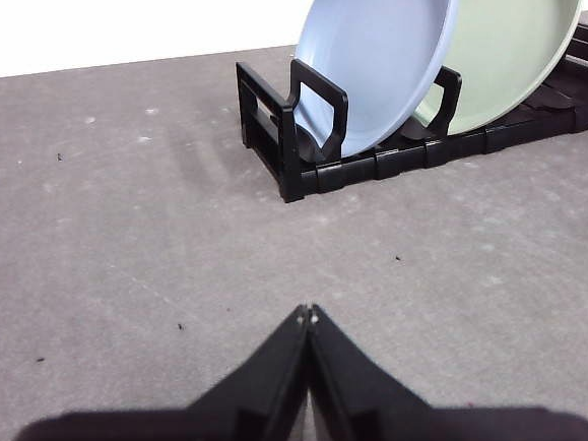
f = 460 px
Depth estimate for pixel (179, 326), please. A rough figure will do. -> About 26 centimeters from the camera.
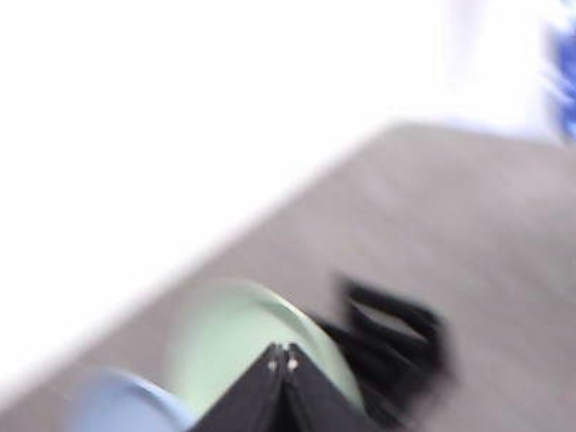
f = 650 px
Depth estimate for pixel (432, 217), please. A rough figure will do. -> About 86 centimeters from the camera.
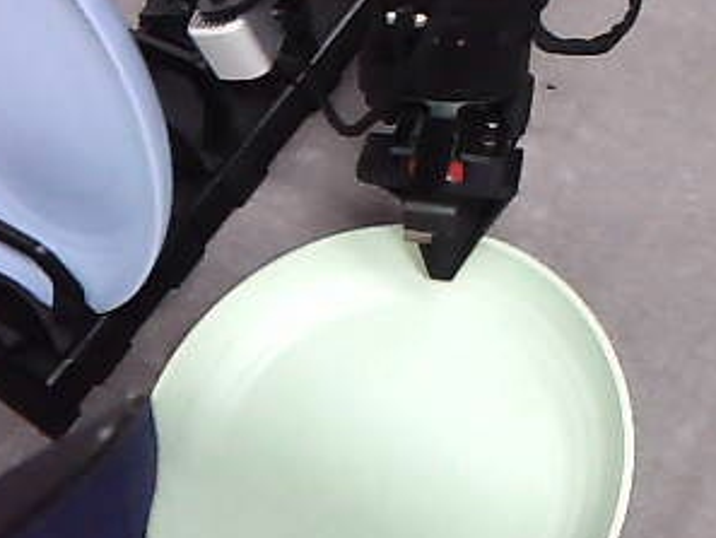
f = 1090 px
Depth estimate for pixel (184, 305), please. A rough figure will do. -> About 52 centimeters from the camera.
